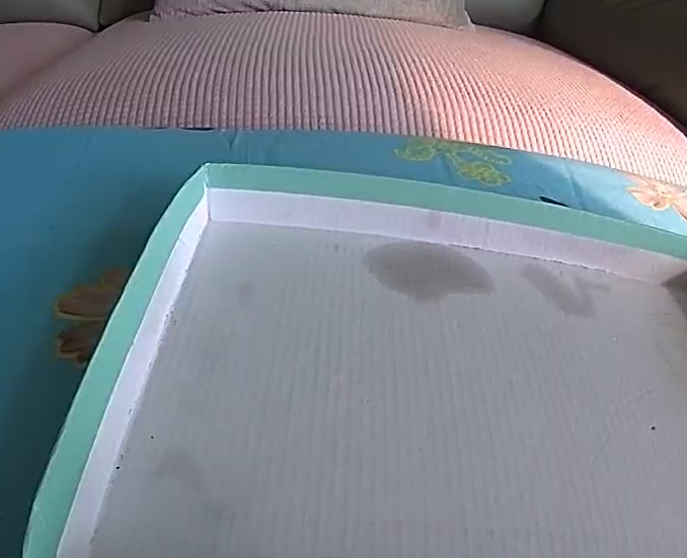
Prompt: Would you say pixel (x=39, y=398) lies more than 30 centimetres from where the camera is?
(1) Yes (2) No
Response: 2

Prompt: If you stretched a string from pixel (x=404, y=393) straight to pixel (x=205, y=9), how long would it be?
(1) 279.8 centimetres (2) 68.0 centimetres (3) 174.6 centimetres (4) 109.0 centimetres
Response: 2

Prompt: Distance between pixel (x=325, y=423) and pixel (x=99, y=432) please
(1) 7.6 centimetres (2) 13.1 centimetres
Response: 1

Prompt: From where the camera sits, does pixel (x=404, y=393) lie nearer than pixel (x=260, y=234)?
(1) Yes (2) No
Response: 1

Prompt: Compare pixel (x=325, y=423) with pixel (x=205, y=9): which one is closer to the camera?
(1) pixel (x=325, y=423) (2) pixel (x=205, y=9)
Response: 1

Prompt: Which is at a greater distance from the camera, pixel (x=3, y=64) or pixel (x=99, y=432)?
(1) pixel (x=99, y=432) (2) pixel (x=3, y=64)
Response: 2

Prompt: Please estimate how far pixel (x=260, y=234) lies from pixel (x=3, y=64).
(1) 59.3 centimetres (2) 28.5 centimetres
Response: 1

